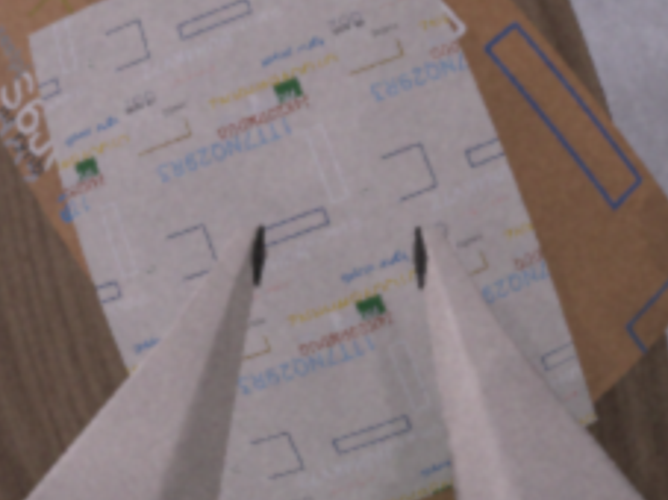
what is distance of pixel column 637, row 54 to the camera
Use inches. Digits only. 42.5
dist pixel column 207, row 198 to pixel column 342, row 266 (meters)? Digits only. 0.071
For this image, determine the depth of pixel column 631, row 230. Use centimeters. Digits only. 25.2
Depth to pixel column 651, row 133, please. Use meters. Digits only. 1.093
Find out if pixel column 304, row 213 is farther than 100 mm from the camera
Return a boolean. True
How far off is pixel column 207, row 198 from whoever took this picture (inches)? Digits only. 10.0
